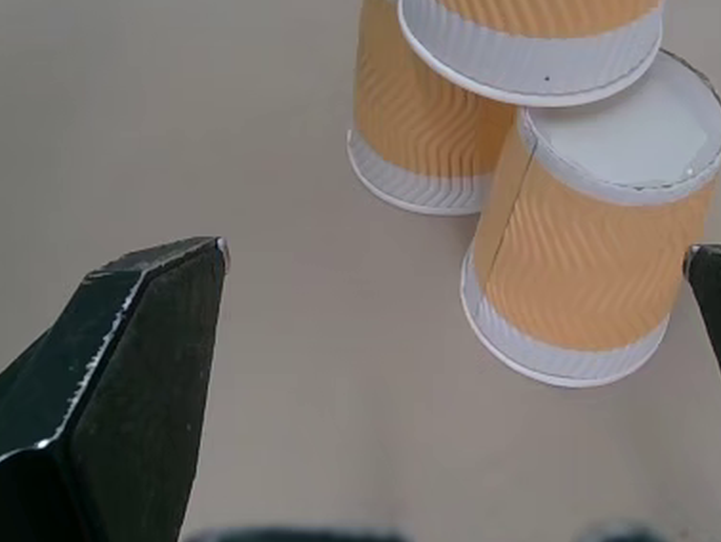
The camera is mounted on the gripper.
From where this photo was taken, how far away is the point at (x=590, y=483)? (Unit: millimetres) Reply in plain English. Relative to the camera, the point at (x=590, y=483) sits at a depth of 220mm.
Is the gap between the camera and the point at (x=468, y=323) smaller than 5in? No
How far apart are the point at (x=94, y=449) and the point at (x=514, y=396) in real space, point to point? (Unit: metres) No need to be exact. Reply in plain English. The vector from the point at (x=94, y=449) to the point at (x=514, y=396) has a length of 0.19m.
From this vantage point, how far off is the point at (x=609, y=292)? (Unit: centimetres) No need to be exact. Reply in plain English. Seen from the camera, the point at (x=609, y=292) lies at a depth of 19cm.
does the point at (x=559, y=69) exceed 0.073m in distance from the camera Yes
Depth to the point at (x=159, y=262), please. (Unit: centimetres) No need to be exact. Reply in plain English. The z-distance from the camera to the point at (x=159, y=262) is 8cm.
